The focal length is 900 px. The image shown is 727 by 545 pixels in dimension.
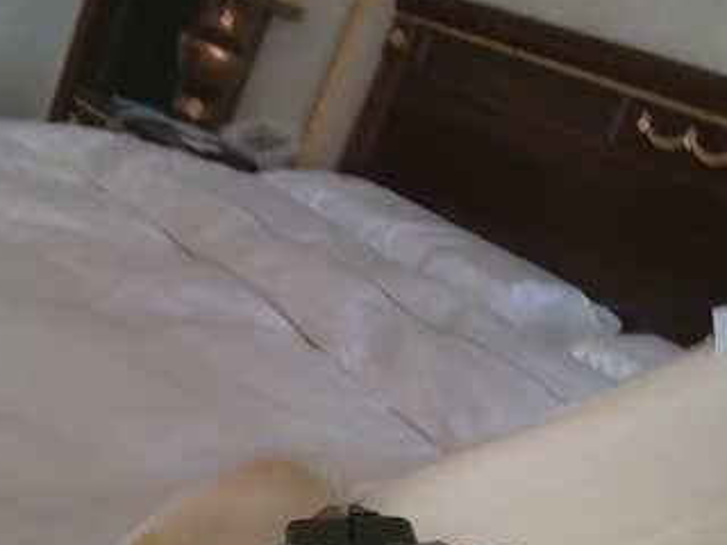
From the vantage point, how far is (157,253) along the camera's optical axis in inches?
48.23

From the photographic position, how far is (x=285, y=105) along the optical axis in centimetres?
284.6

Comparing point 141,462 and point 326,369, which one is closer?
point 141,462

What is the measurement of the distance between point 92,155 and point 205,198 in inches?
13.32

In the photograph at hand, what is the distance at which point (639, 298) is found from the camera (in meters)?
1.972

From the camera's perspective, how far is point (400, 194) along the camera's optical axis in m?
2.444

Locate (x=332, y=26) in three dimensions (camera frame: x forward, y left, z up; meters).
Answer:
(2.742, 0.097, 0.739)

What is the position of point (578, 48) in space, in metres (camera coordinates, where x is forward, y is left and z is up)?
(2.126, -0.488, 0.510)

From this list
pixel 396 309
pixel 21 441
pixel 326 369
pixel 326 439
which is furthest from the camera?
pixel 396 309

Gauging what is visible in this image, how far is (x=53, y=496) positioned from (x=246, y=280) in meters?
0.644

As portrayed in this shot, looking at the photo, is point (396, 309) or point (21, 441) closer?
point (21, 441)

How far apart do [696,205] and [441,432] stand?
1.176 metres

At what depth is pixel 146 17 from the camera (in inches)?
148.24

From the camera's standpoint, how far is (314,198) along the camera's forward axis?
6.808ft

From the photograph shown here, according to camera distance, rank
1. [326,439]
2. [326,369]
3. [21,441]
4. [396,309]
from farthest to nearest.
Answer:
[396,309]
[326,369]
[326,439]
[21,441]

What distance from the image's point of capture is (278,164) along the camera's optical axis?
253.7 cm

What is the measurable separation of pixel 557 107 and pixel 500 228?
1.012ft

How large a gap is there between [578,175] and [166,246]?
1136 millimetres

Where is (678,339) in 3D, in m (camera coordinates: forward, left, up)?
(1.903, -0.650, -0.142)

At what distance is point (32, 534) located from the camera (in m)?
0.526

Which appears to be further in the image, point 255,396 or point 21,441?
point 255,396

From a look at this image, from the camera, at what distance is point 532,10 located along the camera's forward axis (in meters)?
2.291

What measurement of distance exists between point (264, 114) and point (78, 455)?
2344 mm
